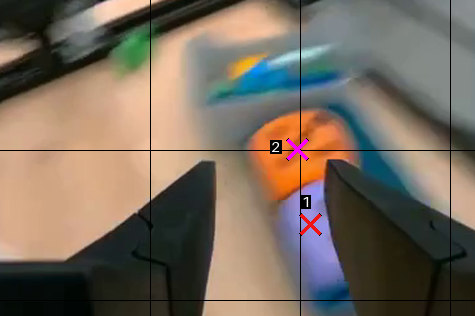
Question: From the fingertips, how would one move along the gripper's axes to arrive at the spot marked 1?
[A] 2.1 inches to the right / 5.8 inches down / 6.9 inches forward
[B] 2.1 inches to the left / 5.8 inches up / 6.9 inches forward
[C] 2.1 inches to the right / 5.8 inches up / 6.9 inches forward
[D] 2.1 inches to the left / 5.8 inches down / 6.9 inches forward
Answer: [A]

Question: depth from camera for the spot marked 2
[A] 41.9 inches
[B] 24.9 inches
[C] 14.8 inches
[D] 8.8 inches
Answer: [C]

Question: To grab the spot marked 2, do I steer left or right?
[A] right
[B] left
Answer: [A]

